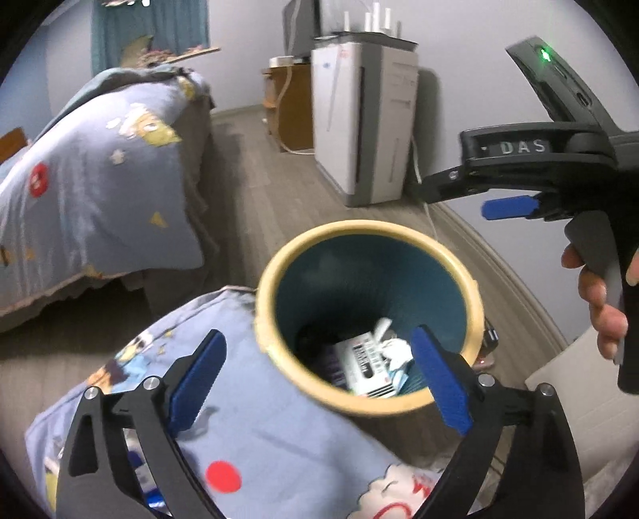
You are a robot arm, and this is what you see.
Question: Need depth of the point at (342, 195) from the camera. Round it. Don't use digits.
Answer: eighty-six centimetres

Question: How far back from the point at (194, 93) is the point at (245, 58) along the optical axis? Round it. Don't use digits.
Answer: one hundred eighteen centimetres

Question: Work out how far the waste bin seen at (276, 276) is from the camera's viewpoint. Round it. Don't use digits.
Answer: twenty-eight centimetres

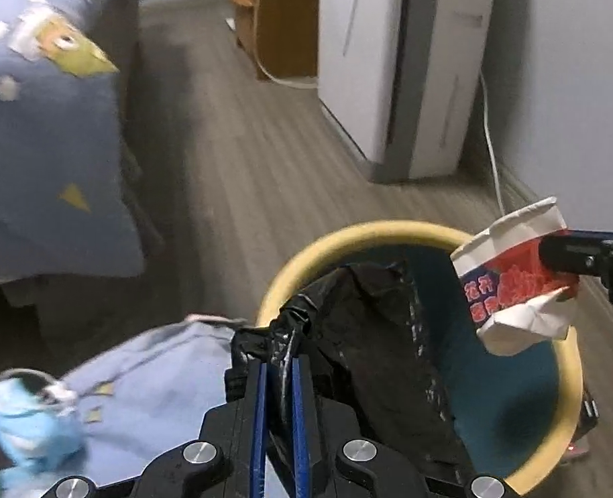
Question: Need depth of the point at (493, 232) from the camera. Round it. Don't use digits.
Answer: twenty-three centimetres

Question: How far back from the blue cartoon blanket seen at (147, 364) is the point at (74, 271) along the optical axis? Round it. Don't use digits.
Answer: fifteen centimetres

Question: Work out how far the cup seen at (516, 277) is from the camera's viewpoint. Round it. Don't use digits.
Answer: twenty-two centimetres

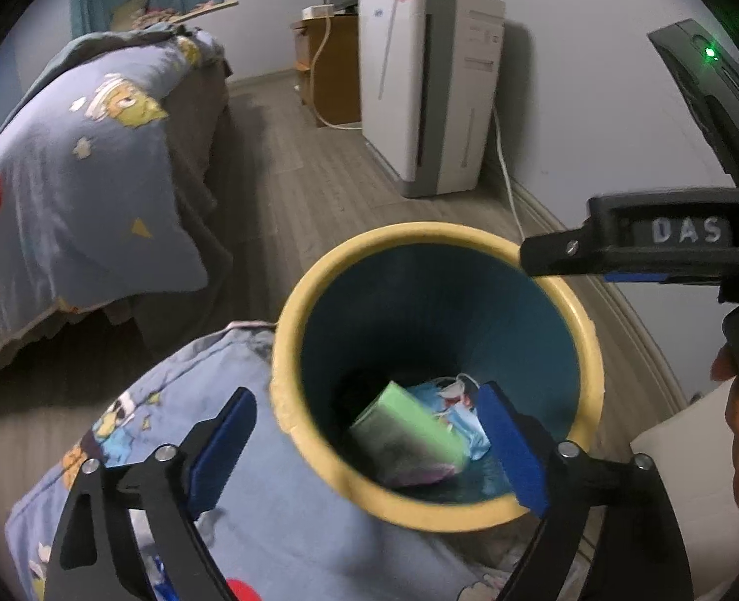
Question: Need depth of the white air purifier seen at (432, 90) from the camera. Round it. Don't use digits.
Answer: fifty-four centimetres

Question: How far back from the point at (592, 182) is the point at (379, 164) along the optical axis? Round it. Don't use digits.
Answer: forty centimetres

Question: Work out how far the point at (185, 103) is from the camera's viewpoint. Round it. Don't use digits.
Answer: fifty-five centimetres

